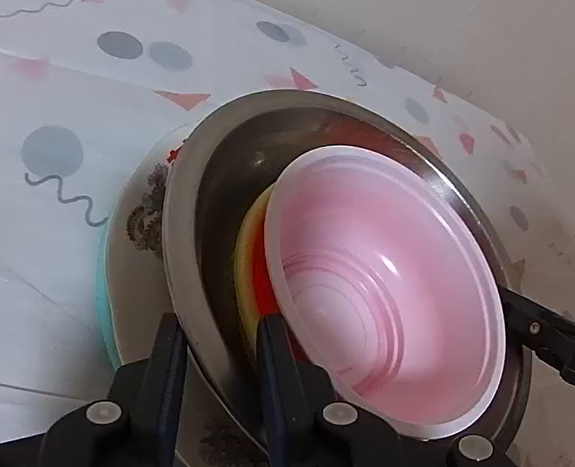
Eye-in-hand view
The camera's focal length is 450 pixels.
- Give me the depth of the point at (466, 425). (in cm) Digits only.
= 13.7
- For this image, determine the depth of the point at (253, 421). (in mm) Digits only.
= 110
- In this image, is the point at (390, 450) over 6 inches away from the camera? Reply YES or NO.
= NO.
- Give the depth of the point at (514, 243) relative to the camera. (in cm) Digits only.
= 36.9
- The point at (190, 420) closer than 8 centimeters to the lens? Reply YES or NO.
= NO.
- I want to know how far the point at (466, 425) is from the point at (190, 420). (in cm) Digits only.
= 9.4
